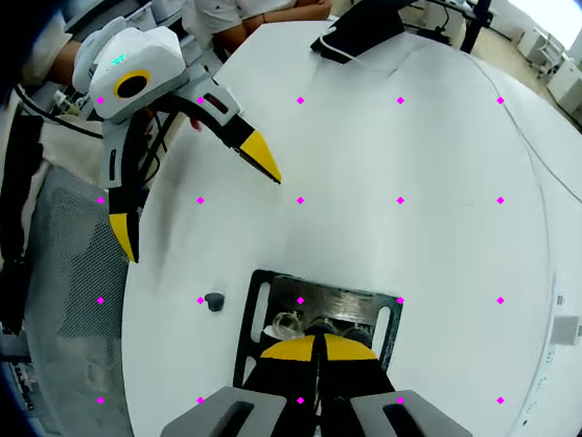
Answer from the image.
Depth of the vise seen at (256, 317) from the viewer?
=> around 186 mm
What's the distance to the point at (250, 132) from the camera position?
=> around 169 mm
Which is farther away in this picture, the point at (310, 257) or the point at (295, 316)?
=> the point at (310, 257)
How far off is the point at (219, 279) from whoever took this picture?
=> around 205 mm
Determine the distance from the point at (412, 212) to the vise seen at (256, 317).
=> around 178 mm
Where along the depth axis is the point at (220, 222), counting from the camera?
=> around 222 mm
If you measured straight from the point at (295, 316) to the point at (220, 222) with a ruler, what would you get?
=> around 129 mm
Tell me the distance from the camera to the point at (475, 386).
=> around 120 mm
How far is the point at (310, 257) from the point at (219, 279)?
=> around 92 mm
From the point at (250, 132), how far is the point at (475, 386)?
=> around 341 mm
